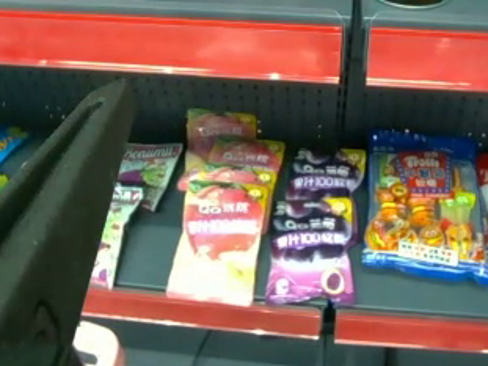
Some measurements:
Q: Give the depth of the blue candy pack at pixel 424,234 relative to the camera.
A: Around 67.3 cm
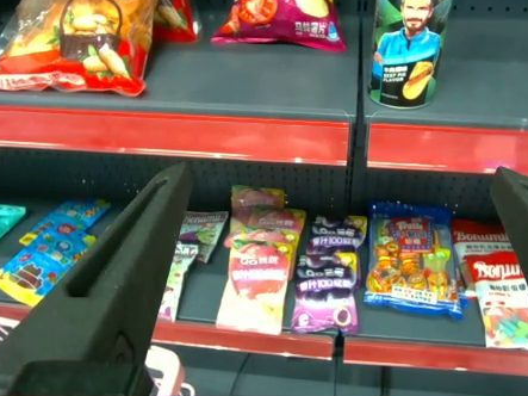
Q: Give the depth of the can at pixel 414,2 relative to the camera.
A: Around 31.1 cm
